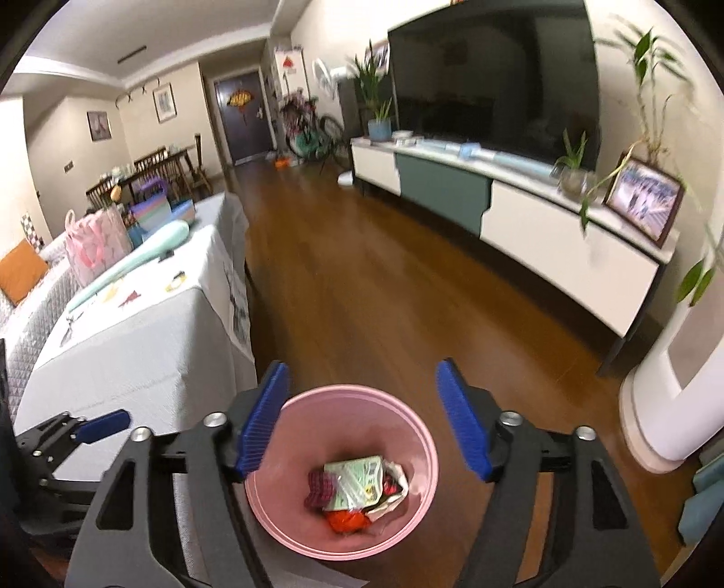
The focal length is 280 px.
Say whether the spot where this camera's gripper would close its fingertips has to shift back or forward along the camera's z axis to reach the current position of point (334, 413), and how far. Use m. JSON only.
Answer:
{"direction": "forward", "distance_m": 0.280}

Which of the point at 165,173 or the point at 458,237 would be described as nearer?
the point at 458,237

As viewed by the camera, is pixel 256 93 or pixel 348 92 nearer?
pixel 348 92

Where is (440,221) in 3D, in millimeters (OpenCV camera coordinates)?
(418, -401, 1404)

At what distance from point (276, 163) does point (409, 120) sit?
309.6 centimetres

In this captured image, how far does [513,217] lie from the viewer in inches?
28.19

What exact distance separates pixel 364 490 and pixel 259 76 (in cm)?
670.7

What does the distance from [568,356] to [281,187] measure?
268.4 cm

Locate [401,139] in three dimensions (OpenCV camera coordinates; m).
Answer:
(0.202, -0.811, 1.262)

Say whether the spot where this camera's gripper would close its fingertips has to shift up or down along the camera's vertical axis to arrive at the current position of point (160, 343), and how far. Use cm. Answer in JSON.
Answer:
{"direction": "down", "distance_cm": 2.7}

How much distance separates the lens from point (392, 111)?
1309 millimetres

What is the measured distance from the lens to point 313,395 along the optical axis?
38.5 centimetres

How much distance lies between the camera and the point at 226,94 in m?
4.16

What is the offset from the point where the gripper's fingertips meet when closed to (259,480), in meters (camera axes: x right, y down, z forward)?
(-0.141, 0.214, 0.172)

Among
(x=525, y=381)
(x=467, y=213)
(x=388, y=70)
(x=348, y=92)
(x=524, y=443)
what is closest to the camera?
(x=524, y=443)

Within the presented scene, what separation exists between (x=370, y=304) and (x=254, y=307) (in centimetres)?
46.4

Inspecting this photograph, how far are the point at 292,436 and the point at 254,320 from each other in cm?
67.6

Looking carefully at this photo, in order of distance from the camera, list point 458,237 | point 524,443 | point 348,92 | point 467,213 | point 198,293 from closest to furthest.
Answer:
point 524,443 → point 198,293 → point 467,213 → point 458,237 → point 348,92

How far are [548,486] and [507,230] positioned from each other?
723mm

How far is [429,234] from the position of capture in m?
1.30

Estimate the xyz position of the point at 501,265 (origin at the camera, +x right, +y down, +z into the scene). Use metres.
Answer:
(0.566, -0.127, 1.023)

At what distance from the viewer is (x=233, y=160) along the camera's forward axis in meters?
4.99

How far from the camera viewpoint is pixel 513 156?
0.71 m

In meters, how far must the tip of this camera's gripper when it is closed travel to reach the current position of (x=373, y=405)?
0.28

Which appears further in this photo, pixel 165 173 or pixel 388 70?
pixel 165 173

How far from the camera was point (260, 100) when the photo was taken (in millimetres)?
4597

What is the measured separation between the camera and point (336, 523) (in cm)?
37.3
